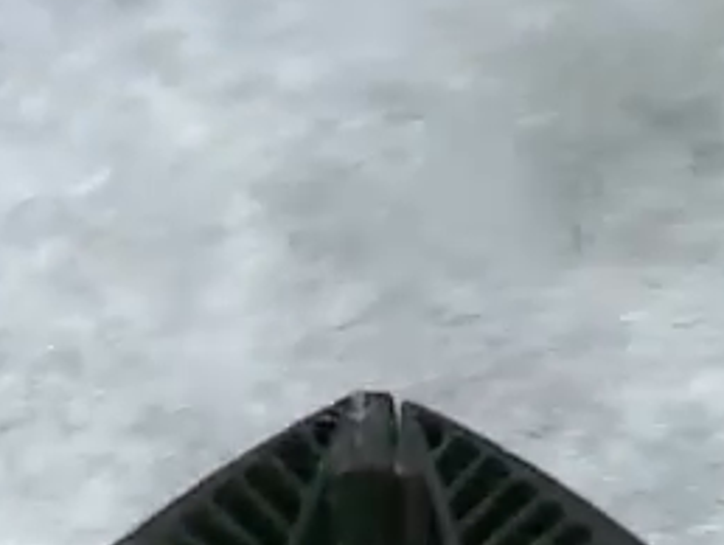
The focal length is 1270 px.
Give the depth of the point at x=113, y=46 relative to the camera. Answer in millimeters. Roughly 145 mm.
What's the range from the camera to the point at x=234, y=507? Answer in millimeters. Roughly 115 mm.
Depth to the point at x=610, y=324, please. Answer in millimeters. Roughly 166 mm.
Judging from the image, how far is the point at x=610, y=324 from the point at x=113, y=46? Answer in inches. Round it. Roughly 3 in.
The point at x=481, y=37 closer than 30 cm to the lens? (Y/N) Y.
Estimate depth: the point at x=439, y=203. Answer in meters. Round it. Roughly 0.16 m.
